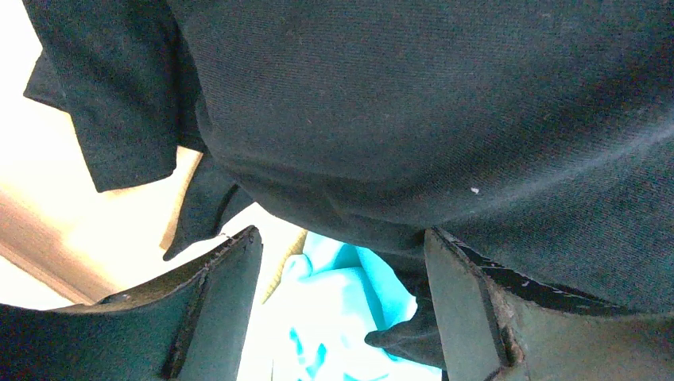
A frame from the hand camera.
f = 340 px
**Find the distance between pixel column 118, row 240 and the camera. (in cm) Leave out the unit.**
18.5

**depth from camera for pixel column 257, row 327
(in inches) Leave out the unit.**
9.6

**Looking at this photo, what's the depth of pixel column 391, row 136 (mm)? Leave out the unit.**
113

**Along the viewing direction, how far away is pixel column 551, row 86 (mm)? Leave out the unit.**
88

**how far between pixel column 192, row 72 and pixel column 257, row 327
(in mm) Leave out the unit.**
175

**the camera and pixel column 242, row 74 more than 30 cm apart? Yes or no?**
no

